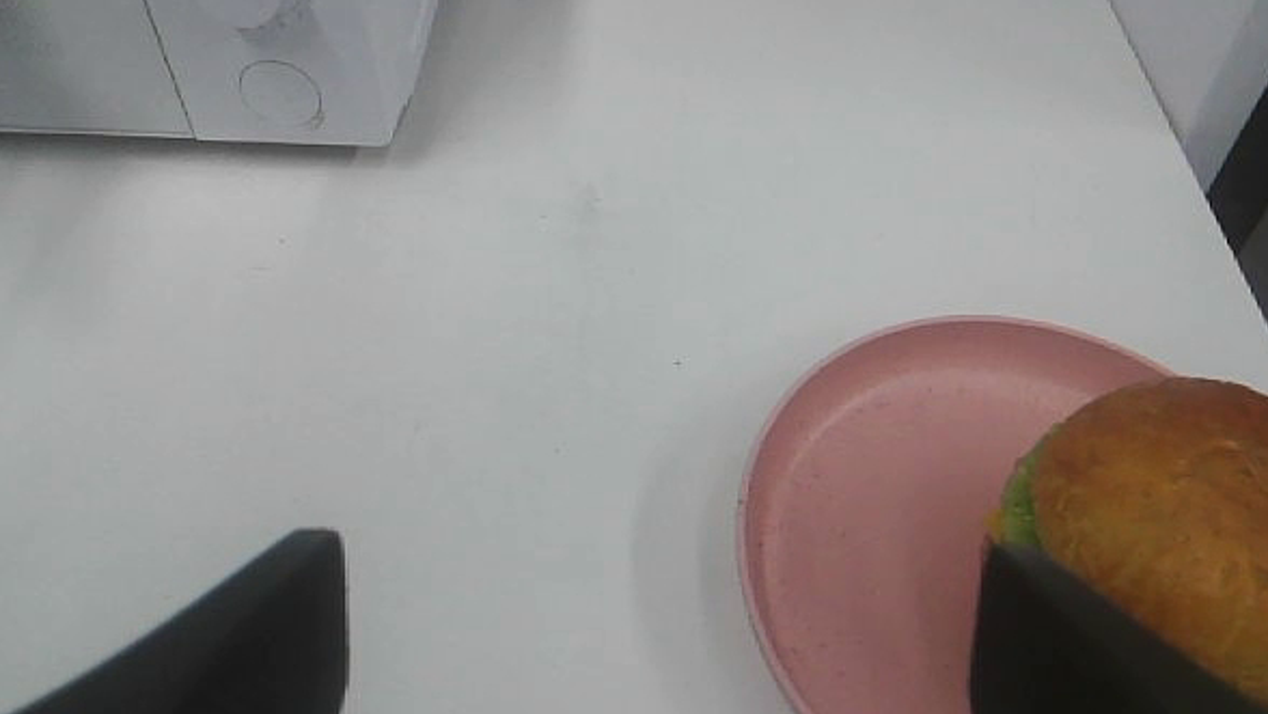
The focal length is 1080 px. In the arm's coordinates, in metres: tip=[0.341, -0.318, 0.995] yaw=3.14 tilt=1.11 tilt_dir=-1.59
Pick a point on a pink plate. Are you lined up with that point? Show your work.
Pink plate: pixel (889, 503)
Spot straight below the gripper: below the image
Error right in the image: about 0.099 m
Error up in the image: about 0.168 m
Image right, in the arm's axes = (cos(yaw), sin(yaw)) = (cos(3.14), sin(3.14)) = (-1.000, 0.002)
Image up, in the arm's axes = (-sin(yaw), cos(yaw)) = (-0.002, -1.000)
Move = error right * image right + error up * image up = 0.099 * (-1.000, 0.002) + 0.168 * (-0.002, -1.000) = (-0.099, -0.168) m
New position = tip + move = (0.341, -0.318) + (-0.099, -0.168) = (0.242, -0.486) m
Length of the move = sqrt((-0.099)^2 + (-0.168)^2) = 0.195 m
Lined up (within 0.02 m)? 0.195 >= 0.02, so no
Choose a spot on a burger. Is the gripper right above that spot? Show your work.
Burger: pixel (1202, 512)
Spot straight below the gripper: below the image
Error right in the image: about 0.157 m
Error up in the image: about 0.106 m
Image right, in the arm's axes = (cos(yaw), sin(yaw)) = (cos(3.14), sin(3.14)) = (-1.000, 0.002)
Image up, in the arm's axes = (-sin(yaw), cos(yaw)) = (-0.002, -1.000)
Move = error right * image right + error up * image up = 0.157 * (-1.000, 0.002) + 0.106 * (-0.002, -1.000) = (-0.157, -0.106) m
New position = tip + move = (0.341, -0.318) + (-0.157, -0.106) = (0.184, -0.424) m
Length of the move = sqrt((-0.157)^2 + (-0.106)^2) = 0.189 m
Lined up (within 0.02 m)? 0.189 >= 0.02, so no
